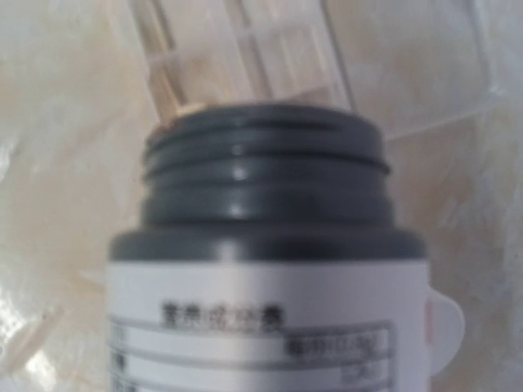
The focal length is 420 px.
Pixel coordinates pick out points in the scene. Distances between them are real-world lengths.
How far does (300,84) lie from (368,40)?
37mm

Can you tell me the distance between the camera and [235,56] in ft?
0.50

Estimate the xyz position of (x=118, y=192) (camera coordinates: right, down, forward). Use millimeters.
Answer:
(-50, -1, 147)

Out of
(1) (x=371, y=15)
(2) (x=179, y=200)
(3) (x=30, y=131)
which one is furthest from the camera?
(1) (x=371, y=15)

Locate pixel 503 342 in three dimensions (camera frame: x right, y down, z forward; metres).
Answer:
(0.148, 0.088, 0.220)

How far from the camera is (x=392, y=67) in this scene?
17.2 cm

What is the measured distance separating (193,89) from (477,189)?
14.7cm

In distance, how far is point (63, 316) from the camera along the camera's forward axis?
0.15 meters

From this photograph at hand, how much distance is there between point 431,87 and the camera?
0.590ft

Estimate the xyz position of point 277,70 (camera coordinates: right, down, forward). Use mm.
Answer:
(8, -49, 158)

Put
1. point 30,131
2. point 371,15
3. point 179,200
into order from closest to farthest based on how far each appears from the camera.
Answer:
point 179,200, point 30,131, point 371,15

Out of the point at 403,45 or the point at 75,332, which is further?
the point at 403,45

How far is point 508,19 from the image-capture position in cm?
18.9

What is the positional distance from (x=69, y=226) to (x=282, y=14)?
11.4 cm

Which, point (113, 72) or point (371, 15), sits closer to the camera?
point (113, 72)

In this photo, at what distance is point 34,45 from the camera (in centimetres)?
13.1

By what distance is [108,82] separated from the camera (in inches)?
5.52

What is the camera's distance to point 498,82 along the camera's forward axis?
19.2cm

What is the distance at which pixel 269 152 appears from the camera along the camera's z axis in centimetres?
5.7

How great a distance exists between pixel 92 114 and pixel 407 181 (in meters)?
0.14

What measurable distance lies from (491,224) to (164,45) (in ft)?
0.60

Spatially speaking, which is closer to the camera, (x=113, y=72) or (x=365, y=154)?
(x=365, y=154)

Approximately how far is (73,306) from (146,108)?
7.9cm
